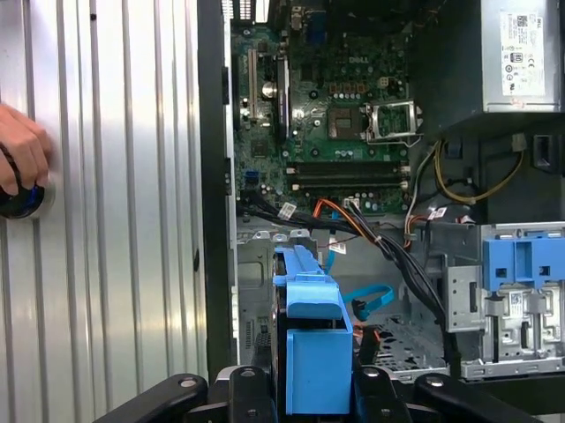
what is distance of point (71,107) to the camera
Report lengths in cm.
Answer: 44.5 cm
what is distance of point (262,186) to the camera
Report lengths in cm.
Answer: 43.6 cm
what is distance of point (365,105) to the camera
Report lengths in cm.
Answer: 45.5 cm
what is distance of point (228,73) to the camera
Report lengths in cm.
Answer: 29.1 cm
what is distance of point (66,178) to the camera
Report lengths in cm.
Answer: 44.5 cm
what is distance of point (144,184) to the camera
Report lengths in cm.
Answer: 45.3 cm
